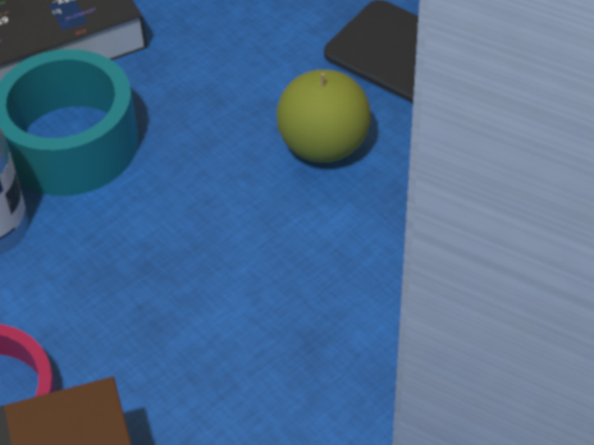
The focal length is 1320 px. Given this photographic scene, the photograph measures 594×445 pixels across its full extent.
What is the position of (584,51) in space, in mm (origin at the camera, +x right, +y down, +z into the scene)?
(100, -59, 461)

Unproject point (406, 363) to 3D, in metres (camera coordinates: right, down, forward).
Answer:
(0.055, 0.071, 0.669)

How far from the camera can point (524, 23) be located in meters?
0.466

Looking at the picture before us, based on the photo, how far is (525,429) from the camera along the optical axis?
655mm

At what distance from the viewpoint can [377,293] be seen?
0.854 meters

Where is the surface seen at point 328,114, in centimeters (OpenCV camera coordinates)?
(2.1, -7.2, 88.1)

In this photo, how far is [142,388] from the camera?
2.666ft

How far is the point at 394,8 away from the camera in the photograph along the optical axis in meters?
1.012

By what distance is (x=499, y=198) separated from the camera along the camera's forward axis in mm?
540

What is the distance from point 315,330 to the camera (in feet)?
2.745

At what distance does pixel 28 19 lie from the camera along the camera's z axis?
38.52 inches

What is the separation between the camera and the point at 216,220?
895 mm
